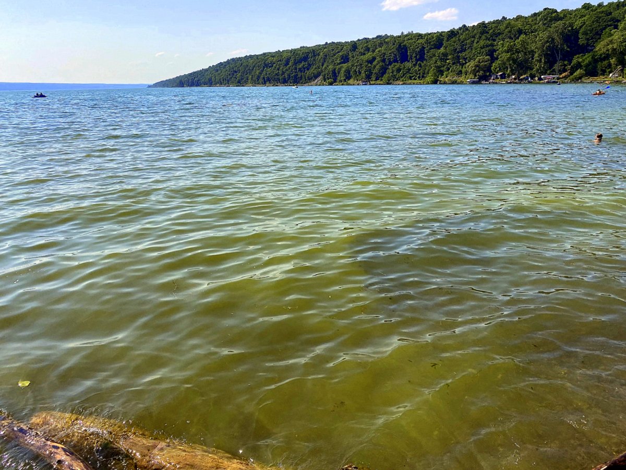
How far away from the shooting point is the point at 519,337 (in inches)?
165

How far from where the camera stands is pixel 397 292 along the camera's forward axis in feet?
16.9

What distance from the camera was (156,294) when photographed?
5.22 m

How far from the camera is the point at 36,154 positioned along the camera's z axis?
15367 mm

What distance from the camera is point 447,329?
4.35m

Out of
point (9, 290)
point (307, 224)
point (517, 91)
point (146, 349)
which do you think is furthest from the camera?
point (517, 91)

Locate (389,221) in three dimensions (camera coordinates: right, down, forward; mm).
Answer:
(1485, -269, 7832)

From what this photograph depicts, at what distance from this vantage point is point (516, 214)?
313 inches

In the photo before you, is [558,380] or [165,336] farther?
[165,336]

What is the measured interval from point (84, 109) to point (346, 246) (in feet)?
132

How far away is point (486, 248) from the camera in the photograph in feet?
21.0

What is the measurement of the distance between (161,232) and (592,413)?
6712 mm

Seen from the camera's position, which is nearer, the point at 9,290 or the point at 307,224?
the point at 9,290

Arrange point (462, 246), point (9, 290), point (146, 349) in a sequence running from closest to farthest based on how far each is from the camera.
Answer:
point (146, 349)
point (9, 290)
point (462, 246)

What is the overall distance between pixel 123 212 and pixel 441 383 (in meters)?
7.34

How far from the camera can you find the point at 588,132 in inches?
758

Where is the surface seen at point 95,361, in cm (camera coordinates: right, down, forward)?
(-215, 125, 399)

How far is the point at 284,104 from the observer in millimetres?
45750

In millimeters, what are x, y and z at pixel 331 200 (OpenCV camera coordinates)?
(426, -786, 9273)

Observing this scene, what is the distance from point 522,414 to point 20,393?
4.25 m

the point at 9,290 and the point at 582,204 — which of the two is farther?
the point at 582,204

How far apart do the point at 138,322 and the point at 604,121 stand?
2757cm

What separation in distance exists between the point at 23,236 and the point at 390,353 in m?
6.85
